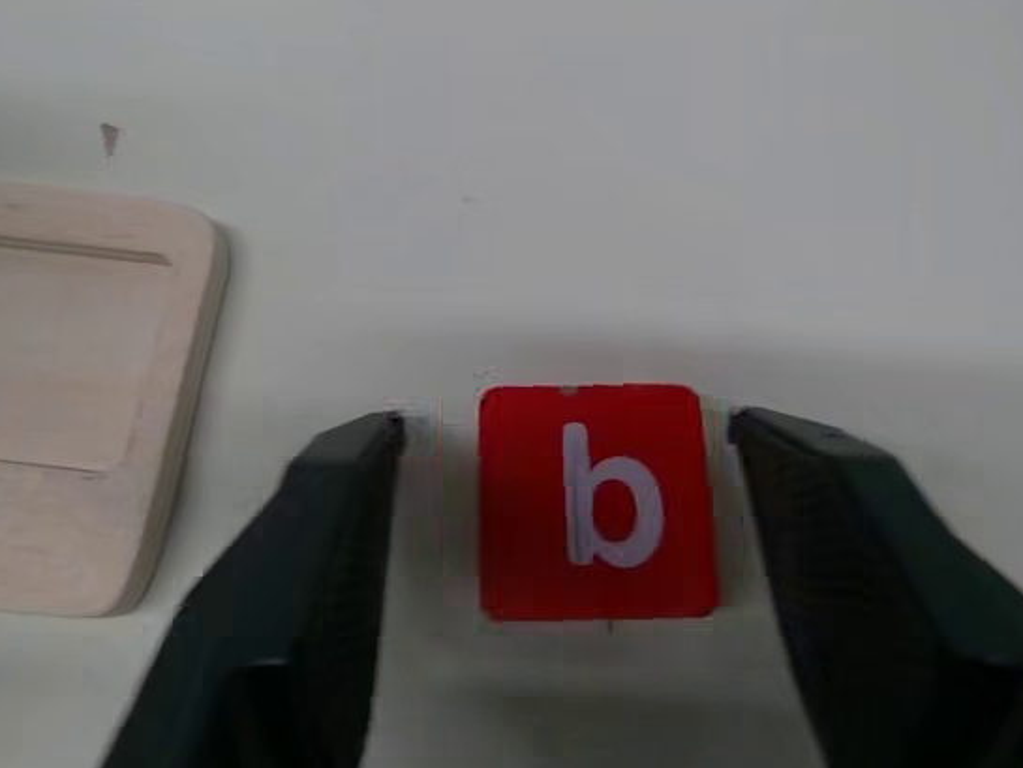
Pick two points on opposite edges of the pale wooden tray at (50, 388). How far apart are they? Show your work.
Real size ≈ 6.2 cm
Edge pixels: (29, 612), (69, 190)
Size in pixels = √((69 − 29)² + (612 − 190)²) = 424 px
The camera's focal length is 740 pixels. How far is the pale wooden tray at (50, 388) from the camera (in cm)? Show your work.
Depth = focal length × real size / size in pixels = 740 × 6.2 / 424 = 10.8 cm
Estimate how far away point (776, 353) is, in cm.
11.1
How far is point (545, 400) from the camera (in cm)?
10.2
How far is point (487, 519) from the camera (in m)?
0.098
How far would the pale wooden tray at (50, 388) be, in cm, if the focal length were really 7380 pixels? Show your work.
Depth = focal length × real size / size in pixels = 7380 × 6.2 / 424 = 107.9 cm
